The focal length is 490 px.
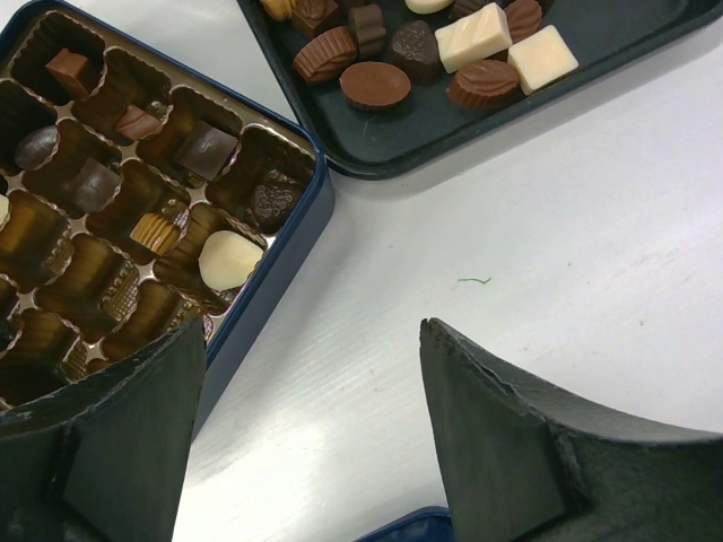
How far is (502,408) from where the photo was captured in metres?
0.085

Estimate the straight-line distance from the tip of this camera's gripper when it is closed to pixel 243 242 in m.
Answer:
0.111

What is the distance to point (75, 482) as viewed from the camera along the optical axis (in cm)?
6.5

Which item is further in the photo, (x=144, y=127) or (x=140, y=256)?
(x=144, y=127)

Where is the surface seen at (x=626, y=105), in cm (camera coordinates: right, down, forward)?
(14.2, -8.9, 27.6)

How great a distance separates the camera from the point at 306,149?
0.220 metres

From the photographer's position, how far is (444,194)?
0.271 m

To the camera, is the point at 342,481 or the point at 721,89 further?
the point at 721,89

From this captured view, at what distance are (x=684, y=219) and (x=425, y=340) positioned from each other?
0.198m

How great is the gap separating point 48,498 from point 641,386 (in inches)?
10.43

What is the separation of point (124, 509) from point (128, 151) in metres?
0.188

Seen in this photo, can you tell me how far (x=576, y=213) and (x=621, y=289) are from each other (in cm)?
4.5

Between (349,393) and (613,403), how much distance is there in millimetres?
131

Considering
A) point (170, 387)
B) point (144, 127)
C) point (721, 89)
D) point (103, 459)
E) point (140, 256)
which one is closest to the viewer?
point (103, 459)

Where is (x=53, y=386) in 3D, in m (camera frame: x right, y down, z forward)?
(-0.159, 0.060, 0.237)

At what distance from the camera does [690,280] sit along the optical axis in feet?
0.857

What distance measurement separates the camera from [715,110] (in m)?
0.275

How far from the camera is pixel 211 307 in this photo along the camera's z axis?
0.762ft

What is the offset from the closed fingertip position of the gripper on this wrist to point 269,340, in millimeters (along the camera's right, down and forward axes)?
(-34, 20, 111)

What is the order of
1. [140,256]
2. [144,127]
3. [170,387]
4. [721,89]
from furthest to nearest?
[721,89], [144,127], [140,256], [170,387]

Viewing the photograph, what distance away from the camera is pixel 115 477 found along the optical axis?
0.078 metres

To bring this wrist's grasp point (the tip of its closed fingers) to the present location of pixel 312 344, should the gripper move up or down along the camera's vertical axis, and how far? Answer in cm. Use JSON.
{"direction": "down", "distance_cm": 2.2}

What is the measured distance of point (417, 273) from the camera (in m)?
0.264

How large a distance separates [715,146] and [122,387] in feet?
1.006

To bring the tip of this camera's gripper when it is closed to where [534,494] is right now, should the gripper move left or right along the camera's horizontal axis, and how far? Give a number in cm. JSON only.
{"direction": "right", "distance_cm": 4.1}

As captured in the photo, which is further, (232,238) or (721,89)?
(721,89)

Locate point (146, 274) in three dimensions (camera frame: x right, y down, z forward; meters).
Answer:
(-0.099, 0.002, 0.215)
